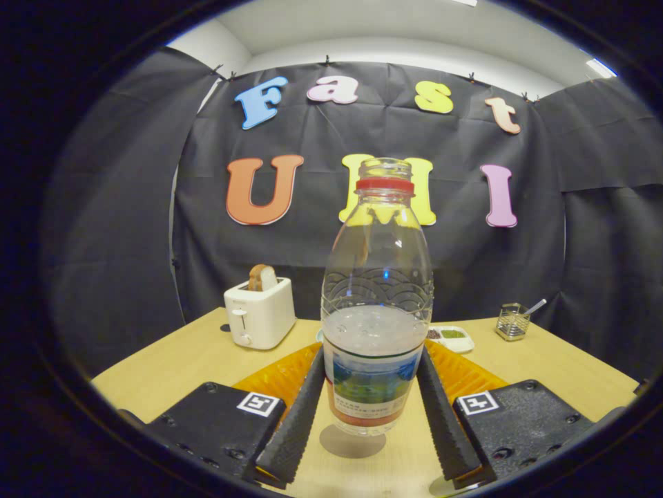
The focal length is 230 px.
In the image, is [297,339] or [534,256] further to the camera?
[534,256]

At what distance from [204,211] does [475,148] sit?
1.118 m

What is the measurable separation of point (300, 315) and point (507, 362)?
0.644m

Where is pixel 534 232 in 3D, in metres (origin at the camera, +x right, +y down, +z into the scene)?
(0.847, -0.093, 0.667)

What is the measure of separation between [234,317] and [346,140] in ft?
2.477

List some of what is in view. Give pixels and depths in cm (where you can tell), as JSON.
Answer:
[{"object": "small white dish", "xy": [453, 337], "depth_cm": 48.7}, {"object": "clear plastic bottle", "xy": [377, 290]}, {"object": "wooden table", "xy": [183, 367]}, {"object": "wire holder", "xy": [514, 321]}, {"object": "white toaster", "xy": [260, 314], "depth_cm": 46.0}]

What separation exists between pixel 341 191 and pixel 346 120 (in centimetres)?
36.6

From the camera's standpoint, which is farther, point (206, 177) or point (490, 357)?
point (206, 177)

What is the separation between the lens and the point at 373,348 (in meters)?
0.091

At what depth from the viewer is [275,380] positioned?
0.092 m

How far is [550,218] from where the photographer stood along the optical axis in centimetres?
65.0

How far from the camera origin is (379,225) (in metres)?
0.099

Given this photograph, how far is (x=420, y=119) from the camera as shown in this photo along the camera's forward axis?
743 millimetres

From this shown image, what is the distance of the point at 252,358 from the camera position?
1.416 feet

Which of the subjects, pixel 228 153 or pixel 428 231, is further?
pixel 228 153

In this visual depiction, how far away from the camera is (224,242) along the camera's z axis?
0.762m

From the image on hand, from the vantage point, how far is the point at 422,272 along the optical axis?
0.097 meters

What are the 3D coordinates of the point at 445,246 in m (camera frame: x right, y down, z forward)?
(0.386, -0.012, 0.705)
